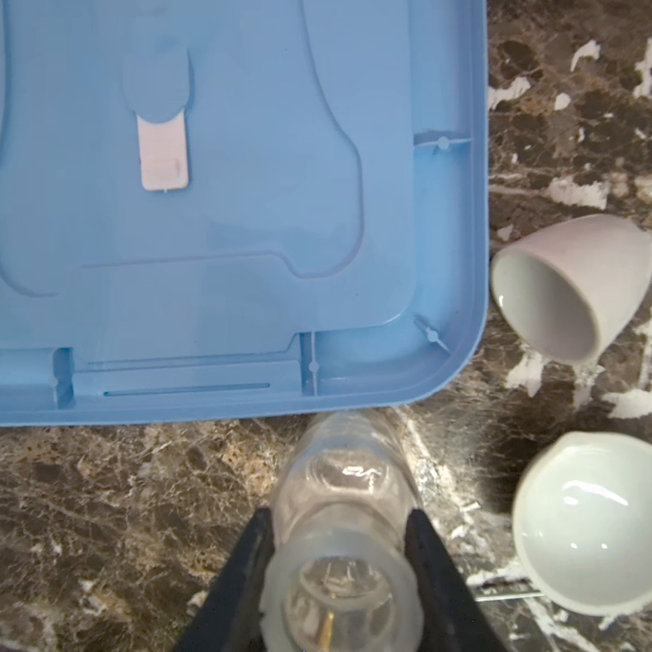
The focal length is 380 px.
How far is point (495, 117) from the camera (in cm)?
15.0
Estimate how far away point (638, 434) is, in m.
0.157
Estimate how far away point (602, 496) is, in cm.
14.4
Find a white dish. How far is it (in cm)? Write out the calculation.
Pixel: (604, 520)
Edge pixels: (603, 616), (607, 432)
Apparent size = √((607 − 603)² + (616 − 432)²) = 184 px
Physical size ≈ 6.6 cm
Distance from the camera = focal length × physical size ÷ apparent size = 380 × 6.6 ÷ 184 = 13.6 cm
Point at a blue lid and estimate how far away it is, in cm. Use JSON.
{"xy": [222, 156], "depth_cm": 15.2}
